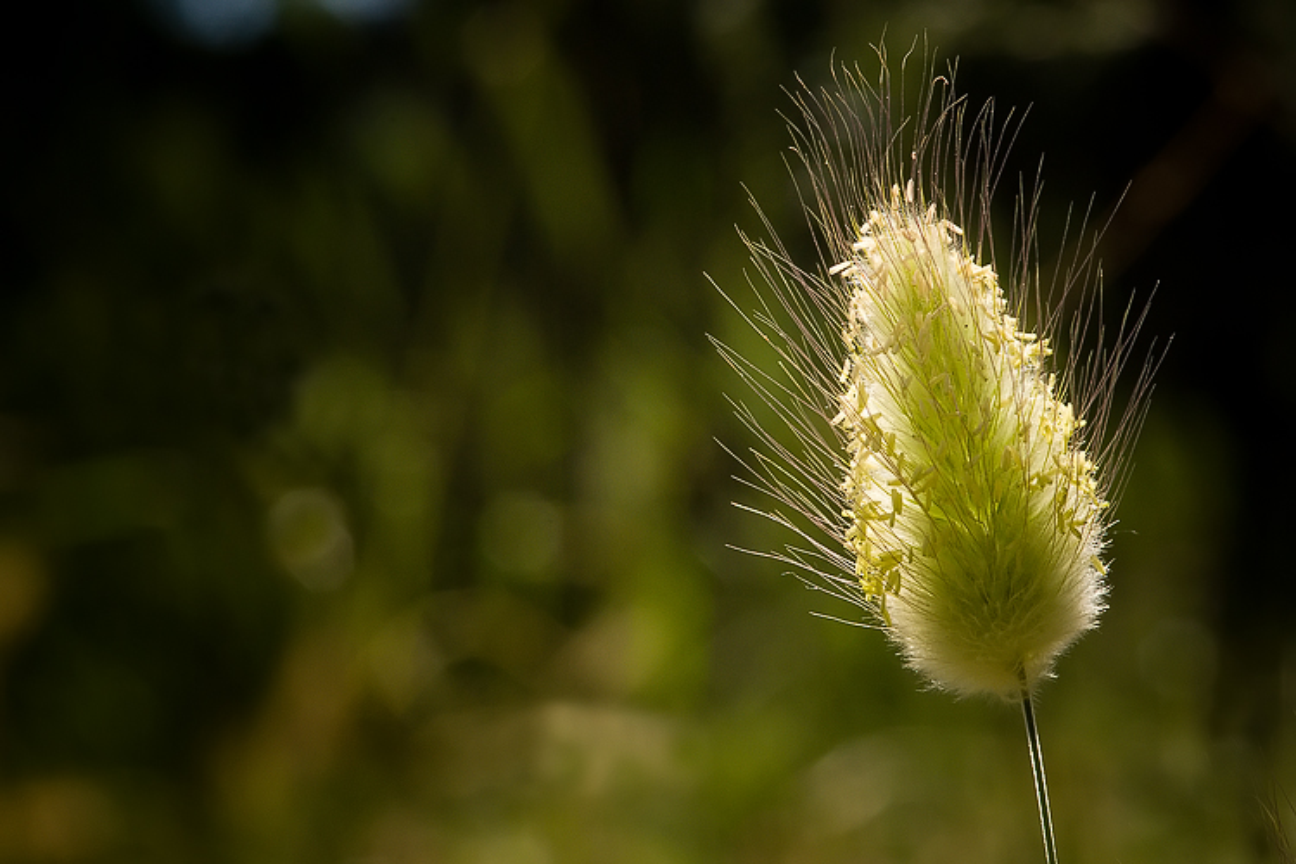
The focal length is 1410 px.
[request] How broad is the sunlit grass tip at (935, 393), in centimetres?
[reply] around 2 cm
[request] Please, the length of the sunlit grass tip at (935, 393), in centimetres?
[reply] around 4 cm
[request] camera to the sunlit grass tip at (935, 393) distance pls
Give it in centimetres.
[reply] around 8 cm
